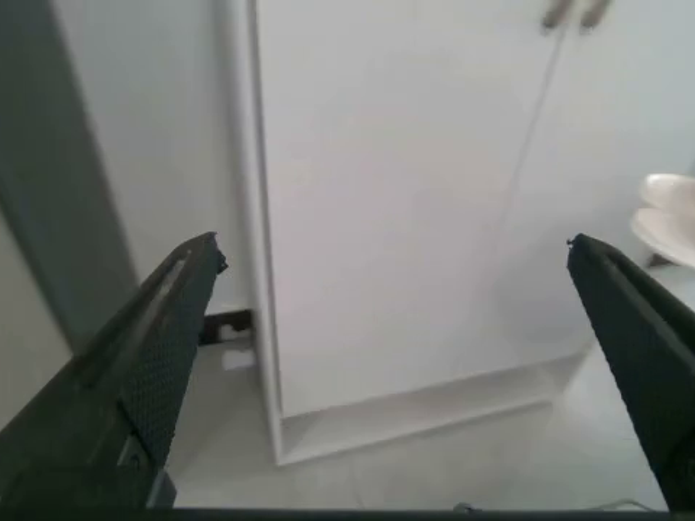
Q: Which is nearer in depth, the surface at (209, 439) or the surface at (112, 174)?
A: surface at (112, 174)
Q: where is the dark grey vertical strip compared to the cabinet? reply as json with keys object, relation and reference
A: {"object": "dark grey vertical strip", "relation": "left of", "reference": "cabinet"}
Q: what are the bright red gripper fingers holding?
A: the gripper fingers are black, not red, and they don't seem to be holding anything.
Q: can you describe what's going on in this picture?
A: a gripper with two open fingers is pointed at a tall white cabinet standing on a pale, shiny floor. the cabinet has two brownish handles near the top of the view, and a white rounded object sticks in at the right edge. the picture is a bit blurry.
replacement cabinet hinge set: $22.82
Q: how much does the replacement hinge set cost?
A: the hinge set costs $22.82.
Q: Estimate the camera's range to the surface at (435, 447). I need it in millimetres. Leave out the unit.
A: 754
